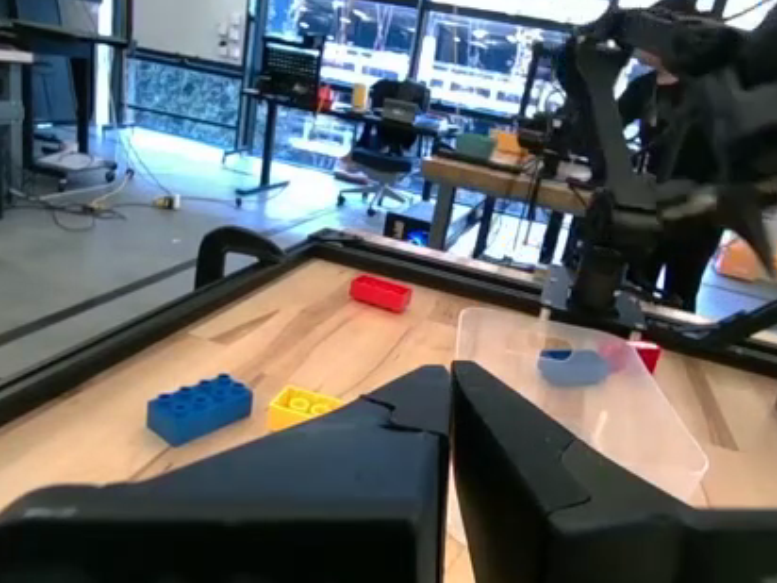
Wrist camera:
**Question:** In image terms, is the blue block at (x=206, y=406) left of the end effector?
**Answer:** yes

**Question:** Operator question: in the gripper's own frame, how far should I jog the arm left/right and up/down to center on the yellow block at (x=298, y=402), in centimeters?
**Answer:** left: 7.7 centimeters and down: 17.3 centimeters

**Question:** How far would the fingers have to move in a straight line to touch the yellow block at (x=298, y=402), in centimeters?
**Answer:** approximately 34.1 centimeters

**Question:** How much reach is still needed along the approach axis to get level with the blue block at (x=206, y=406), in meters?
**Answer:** approximately 0.262 meters

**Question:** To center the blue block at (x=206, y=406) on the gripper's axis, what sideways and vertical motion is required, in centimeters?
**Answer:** left: 13.6 centimeters and down: 16.4 centimeters

